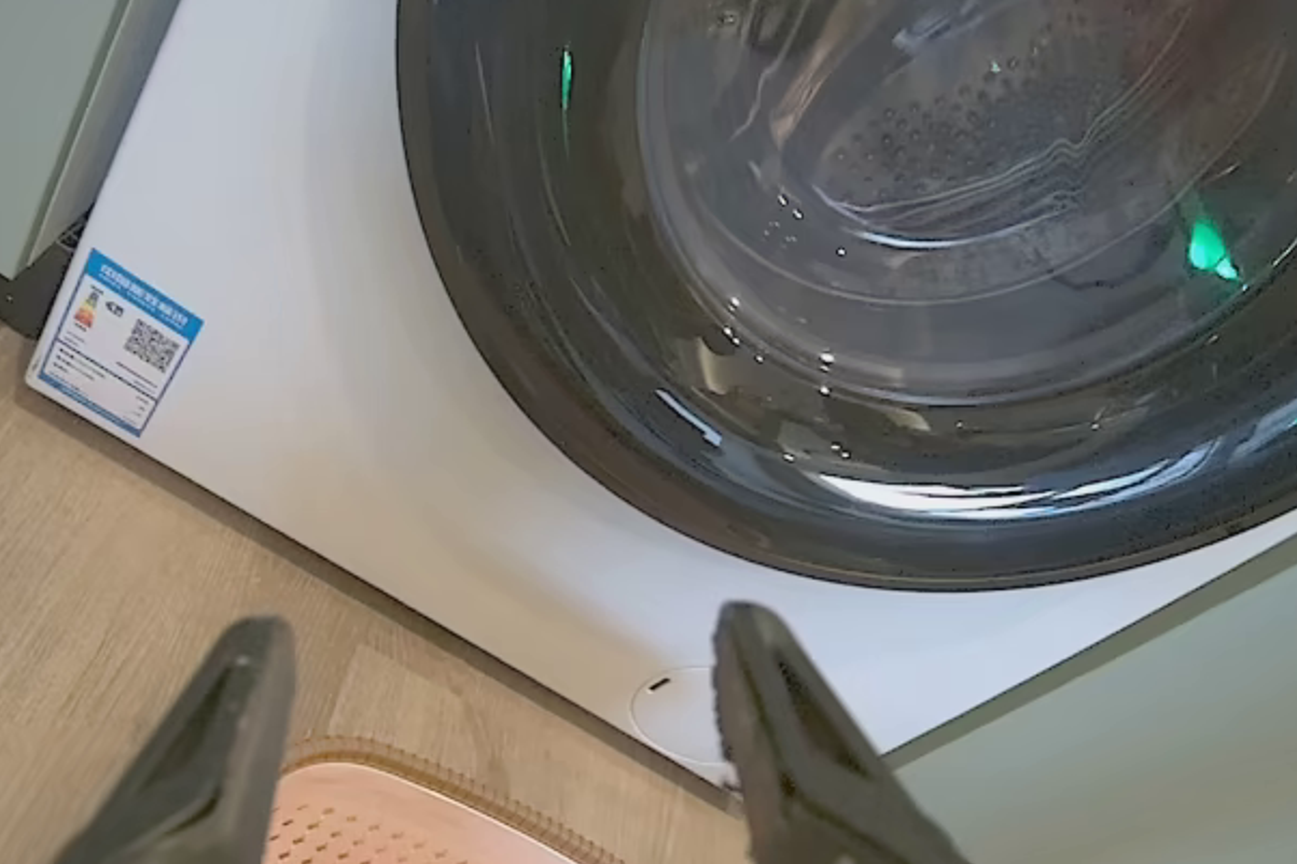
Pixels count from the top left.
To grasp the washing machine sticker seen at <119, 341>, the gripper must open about 7.0 cm.
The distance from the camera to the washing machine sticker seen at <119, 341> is 60.1 cm.
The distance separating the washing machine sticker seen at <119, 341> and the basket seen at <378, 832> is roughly 31.1 cm.
